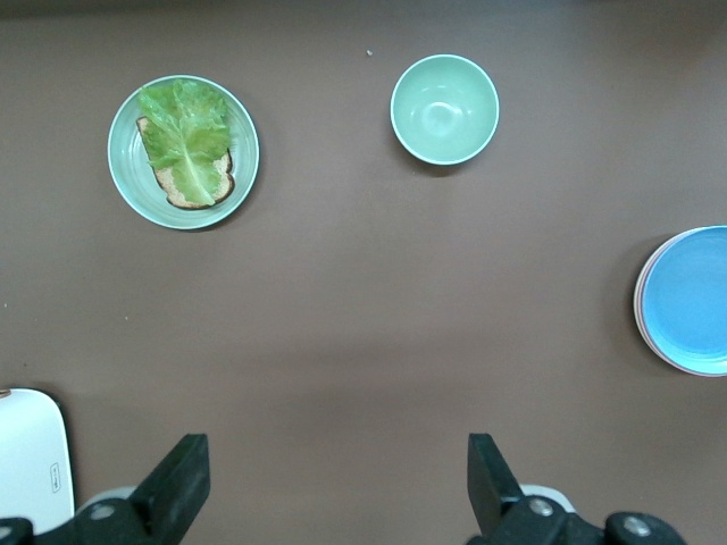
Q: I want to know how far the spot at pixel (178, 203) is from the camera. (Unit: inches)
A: 23.0 inches.
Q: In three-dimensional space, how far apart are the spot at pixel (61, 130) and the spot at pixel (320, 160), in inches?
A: 14.1 inches.
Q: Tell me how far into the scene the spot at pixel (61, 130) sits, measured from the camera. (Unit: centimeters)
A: 59.9 centimeters.
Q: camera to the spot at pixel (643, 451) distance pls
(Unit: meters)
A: 0.623 meters.
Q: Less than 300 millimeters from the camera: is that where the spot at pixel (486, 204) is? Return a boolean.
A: False
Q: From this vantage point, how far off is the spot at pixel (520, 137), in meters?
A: 0.596 meters.
